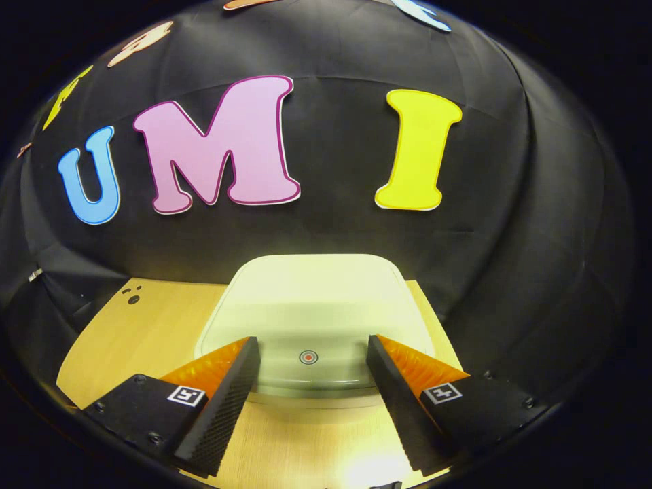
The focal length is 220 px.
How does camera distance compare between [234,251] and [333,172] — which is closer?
[333,172]

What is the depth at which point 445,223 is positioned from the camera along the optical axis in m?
0.497

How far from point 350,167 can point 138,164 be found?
0.487 m

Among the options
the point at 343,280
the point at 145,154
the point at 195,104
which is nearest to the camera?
the point at 343,280

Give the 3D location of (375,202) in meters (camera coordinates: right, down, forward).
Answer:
(0.108, -0.102, 0.453)

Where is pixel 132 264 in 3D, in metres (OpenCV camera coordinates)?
(-0.707, 0.077, 0.560)

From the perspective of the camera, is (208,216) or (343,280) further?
(208,216)

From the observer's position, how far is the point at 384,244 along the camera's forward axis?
0.534 metres

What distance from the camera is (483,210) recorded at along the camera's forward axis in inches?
18.32

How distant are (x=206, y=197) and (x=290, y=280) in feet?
1.056

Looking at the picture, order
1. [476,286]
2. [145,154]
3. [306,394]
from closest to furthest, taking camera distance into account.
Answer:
[306,394] < [145,154] < [476,286]

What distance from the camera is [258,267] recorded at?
28.1 cm

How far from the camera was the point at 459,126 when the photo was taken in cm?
32.9

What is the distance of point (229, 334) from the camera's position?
6.66 inches

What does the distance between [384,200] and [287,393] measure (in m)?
0.427

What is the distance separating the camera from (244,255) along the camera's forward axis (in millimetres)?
546

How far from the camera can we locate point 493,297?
0.525m

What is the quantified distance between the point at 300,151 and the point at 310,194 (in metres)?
0.105

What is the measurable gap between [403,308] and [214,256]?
0.520m

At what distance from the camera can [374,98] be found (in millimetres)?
306

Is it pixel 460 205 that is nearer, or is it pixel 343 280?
pixel 343 280

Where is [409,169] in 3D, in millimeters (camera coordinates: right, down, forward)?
(173, -174, 399)

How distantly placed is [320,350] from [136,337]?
65.5cm
